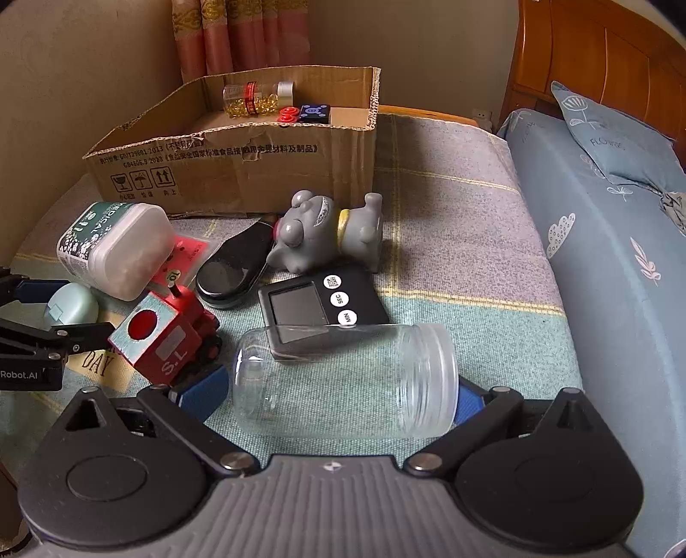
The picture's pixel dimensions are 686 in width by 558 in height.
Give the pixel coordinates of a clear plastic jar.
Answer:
(347, 380)

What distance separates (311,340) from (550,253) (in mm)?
726

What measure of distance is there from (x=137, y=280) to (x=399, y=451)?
0.185 m

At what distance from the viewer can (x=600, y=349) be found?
41.3 cm

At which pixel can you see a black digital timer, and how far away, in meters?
[320, 303], 0.187 meters

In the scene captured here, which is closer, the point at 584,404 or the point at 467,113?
the point at 584,404

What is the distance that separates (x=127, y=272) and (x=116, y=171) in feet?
0.369

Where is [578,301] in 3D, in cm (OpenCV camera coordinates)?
(49.4, 1.4, 50.1)

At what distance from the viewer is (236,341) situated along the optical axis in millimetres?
182

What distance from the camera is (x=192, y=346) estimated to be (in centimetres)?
15.1

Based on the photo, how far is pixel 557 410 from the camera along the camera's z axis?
0.067m

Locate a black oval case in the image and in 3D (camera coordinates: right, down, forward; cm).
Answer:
[236, 268], at (-6.2, -1.7, 20.1)

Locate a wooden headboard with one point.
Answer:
(600,52)

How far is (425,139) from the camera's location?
0.342 m

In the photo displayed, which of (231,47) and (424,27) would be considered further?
(424,27)

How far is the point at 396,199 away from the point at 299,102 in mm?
237

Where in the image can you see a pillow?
(618,137)

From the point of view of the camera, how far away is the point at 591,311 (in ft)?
1.493

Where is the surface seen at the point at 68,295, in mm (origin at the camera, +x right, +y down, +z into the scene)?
(-195, 1, 177)

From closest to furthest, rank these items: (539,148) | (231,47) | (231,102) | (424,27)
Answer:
(231,102), (231,47), (539,148), (424,27)

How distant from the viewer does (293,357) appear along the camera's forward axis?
12.8 centimetres

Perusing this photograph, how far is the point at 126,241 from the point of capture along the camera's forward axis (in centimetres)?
16.7
